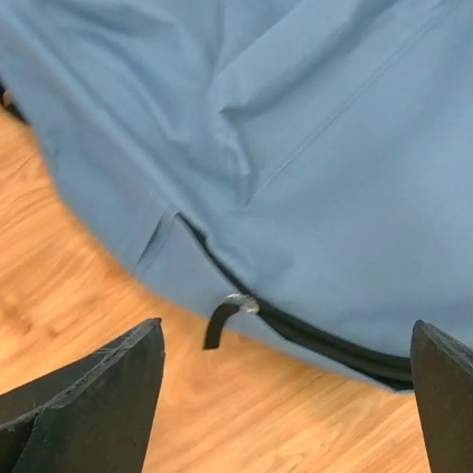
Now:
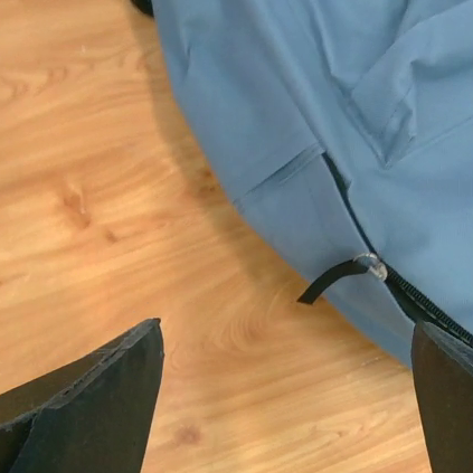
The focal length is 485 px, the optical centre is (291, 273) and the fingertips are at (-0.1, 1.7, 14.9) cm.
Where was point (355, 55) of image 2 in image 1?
[188, 114]
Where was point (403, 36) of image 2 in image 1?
[210, 89]
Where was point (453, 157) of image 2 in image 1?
[302, 176]
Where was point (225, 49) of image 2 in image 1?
[81, 145]
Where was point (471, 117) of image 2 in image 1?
[310, 134]
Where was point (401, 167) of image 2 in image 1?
[257, 200]
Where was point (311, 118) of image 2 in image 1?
[158, 186]
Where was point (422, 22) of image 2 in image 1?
[222, 72]
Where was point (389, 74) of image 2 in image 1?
[208, 126]
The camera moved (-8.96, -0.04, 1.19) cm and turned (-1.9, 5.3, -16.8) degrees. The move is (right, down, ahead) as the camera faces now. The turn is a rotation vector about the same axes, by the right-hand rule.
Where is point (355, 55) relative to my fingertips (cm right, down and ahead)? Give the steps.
In image 1: (188, 114)
Lens distortion: small
Corrected for the turn = (188, 114) rotated by (1.9, -5.3, 16.8) degrees = (194, 62)
Parallax in x = 194 - 355 = -161 px
Pixels from centre = 194 - 291 = -97 px
Depth = (focal length × move right - pixels from centre × move ahead) / parallax = (485 × (-8.96) - (-97) × 1.19) / (-161) = (-4345.6 - (-115.43)) / (-161) = -4230.17 / (-161) = 26.3 cm
Right of the camera = (x - centre x) × depth / focal length = (355 - 291) × 26.3 / 485 = 3.5 cm
Down from the camera = (y - centre y) × depth / focal length = (55 - 273) × 26.3 / 485 = -11.8 cm
From the fingertips = (right, down, depth) - fingertips = (3.5, -11.8, 26.3) - (-0.1, 1.7, 14.9) = (3.6, -13.5, 11.4) cm
Between the fingers? no
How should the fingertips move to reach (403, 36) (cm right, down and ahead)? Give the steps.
In image 1: (210, 89)
Lens distortion: small
Corrected for the turn = (210, 89) rotated by (1.9, -5.3, 16.8) degrees = (223, 45)
Parallax in x = 223 - 403 = -180 px
Pixels from centre = 223 - 291 = -68 px
Depth = (focal length × move right - pixels from centre × move ahead) / parallax = (485 × (-8.96) - (-68) × 1.19) / (-180) = (-4345.6 - (-80.92)) / (-180) = -4264.68 / (-180) = 23.7 cm
Right of the camera = (x - centre x) × depth / focal length = (403 - 291) × 23.7 / 485 = 5.5 cm
Down from the camera = (y - centre y) × depth / focal length = (36 - 273) × 23.7 / 485 = -11.6 cm
From the fingertips = (right, down, depth) - fingertips = (5.5, -11.6, 23.7) - (-0.1, 1.7, 14.9) = (5.6, -13.3, 8.8) cm
Between the fingers? no
